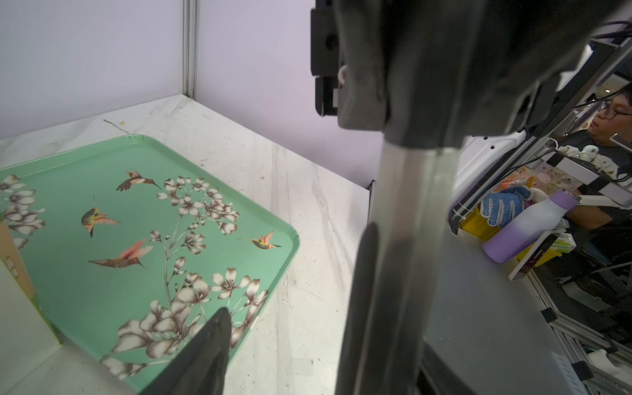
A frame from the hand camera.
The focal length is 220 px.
* **the surface at column 83, row 187 or the green floral tray at pixel column 68, row 290 in front:** the green floral tray at pixel column 68, row 290
* **the surface at column 225, row 211 or the surface at column 206, row 135 in front:** the surface at column 225, row 211
* **the surface at column 231, row 227 or the surface at column 99, row 105 in front:** the surface at column 231, row 227
